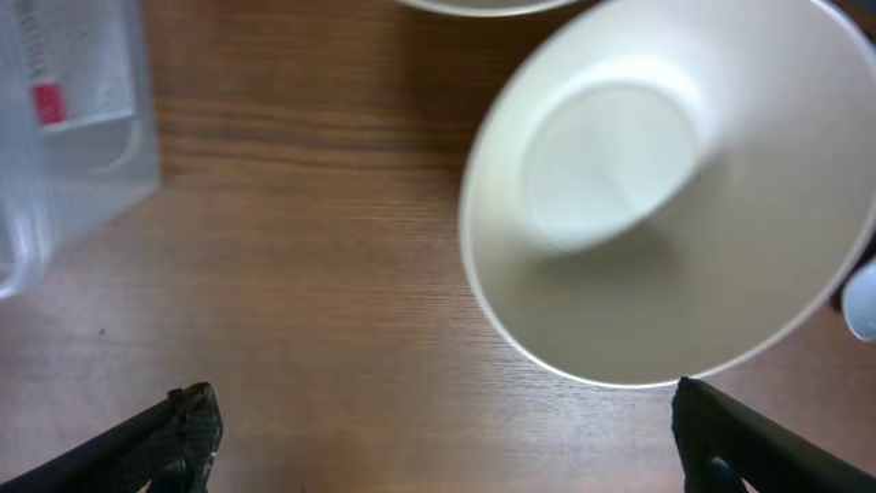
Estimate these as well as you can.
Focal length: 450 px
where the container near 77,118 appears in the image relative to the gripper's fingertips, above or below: above
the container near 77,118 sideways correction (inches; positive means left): 4.9
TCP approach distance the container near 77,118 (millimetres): 83
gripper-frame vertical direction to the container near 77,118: up
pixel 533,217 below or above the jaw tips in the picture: above
